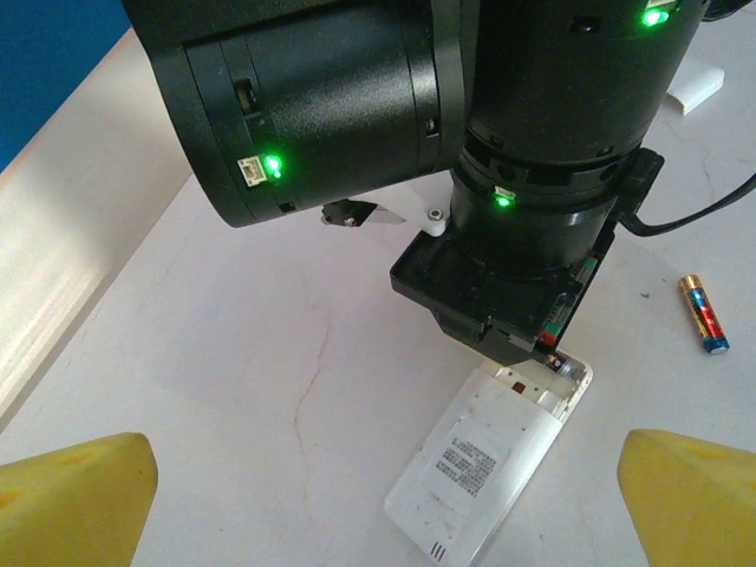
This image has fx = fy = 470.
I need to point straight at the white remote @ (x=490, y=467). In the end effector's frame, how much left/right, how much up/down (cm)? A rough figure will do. Move 5 centimeters to the right and 11 centimeters down.
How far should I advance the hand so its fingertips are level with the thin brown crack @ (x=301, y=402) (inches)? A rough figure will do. Around 7 inches to go.
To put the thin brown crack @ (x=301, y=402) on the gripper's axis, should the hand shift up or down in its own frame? Move down.
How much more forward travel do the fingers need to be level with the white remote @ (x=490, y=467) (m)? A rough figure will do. Approximately 0.10 meters.
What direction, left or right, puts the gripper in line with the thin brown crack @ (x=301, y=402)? The answer is left.
